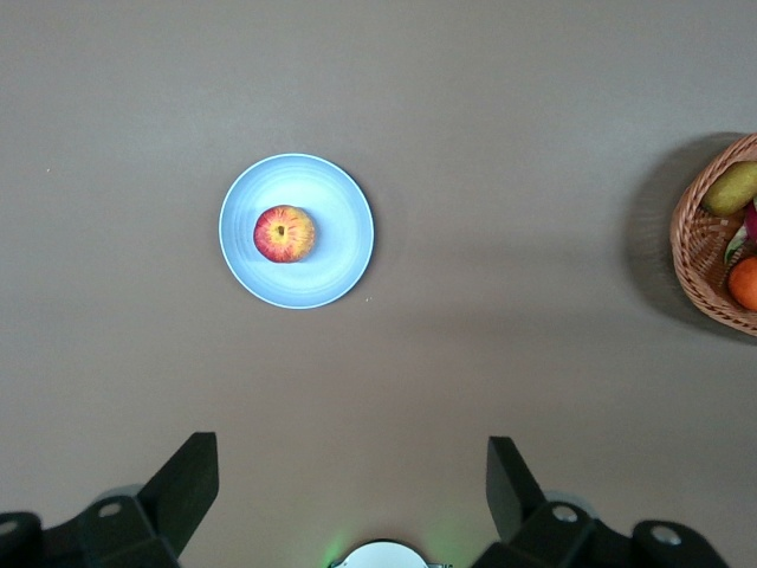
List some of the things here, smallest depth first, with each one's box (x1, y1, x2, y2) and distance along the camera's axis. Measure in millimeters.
1. green pear: [701, 161, 757, 217]; 528 mm
2. red apple: [253, 205, 316, 263]; 552 mm
3. brown wicker basket: [671, 134, 757, 336]; 574 mm
4. blue plate: [219, 154, 374, 309]; 596 mm

